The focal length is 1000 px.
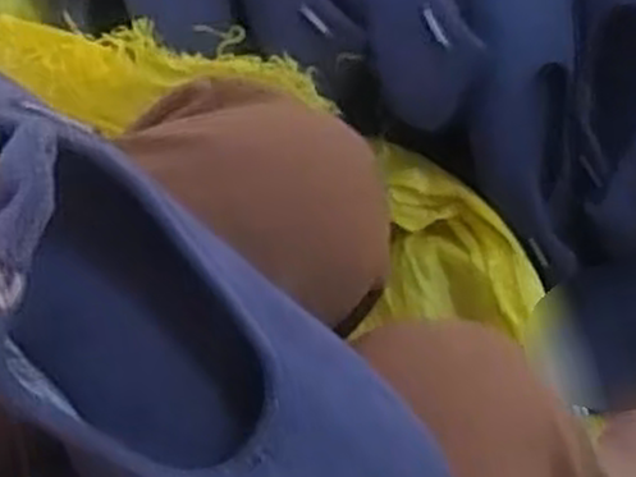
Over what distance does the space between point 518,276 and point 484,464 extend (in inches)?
13.53

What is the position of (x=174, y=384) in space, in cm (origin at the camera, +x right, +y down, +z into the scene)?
(-5.1, 5.2, 35.3)

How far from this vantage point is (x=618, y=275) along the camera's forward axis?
0.74 metres

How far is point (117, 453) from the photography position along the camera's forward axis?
1.005ft

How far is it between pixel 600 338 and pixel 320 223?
420mm

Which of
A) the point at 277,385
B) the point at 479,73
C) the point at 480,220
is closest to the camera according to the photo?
the point at 277,385

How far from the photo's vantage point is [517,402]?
15.34 inches

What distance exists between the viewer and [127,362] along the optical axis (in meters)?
0.35

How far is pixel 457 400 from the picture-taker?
396mm

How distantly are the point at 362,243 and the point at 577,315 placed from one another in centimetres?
38.4

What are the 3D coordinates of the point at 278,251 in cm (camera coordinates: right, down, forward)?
(-1.6, 0.5, 38.9)

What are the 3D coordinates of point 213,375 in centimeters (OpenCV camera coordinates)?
(-3.7, 4.9, 35.1)

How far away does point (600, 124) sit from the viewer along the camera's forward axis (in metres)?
0.72

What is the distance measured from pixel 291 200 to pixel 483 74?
0.33 m

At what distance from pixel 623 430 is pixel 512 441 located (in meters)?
0.44

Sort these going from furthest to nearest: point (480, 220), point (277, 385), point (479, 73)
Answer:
1. point (480, 220)
2. point (479, 73)
3. point (277, 385)

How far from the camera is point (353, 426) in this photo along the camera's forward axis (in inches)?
13.02

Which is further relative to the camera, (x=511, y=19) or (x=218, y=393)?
(x=511, y=19)

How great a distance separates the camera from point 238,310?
1.084 feet

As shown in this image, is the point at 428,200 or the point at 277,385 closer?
the point at 277,385

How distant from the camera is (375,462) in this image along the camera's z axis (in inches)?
12.91

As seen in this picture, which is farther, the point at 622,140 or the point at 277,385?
the point at 622,140

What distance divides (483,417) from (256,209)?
0.12 m
